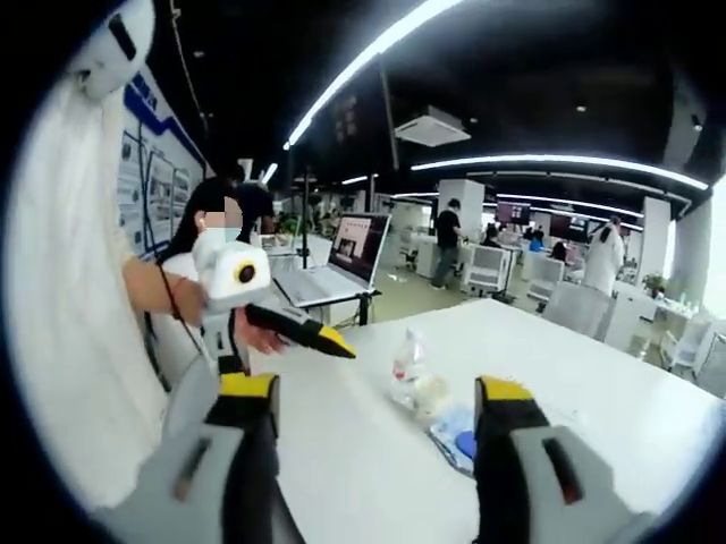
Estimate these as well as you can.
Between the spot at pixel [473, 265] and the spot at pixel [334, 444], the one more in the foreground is the spot at pixel [334, 444].
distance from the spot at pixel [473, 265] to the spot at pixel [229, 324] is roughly 3.1 meters
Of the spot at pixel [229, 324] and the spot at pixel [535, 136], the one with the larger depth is the spot at pixel [535, 136].
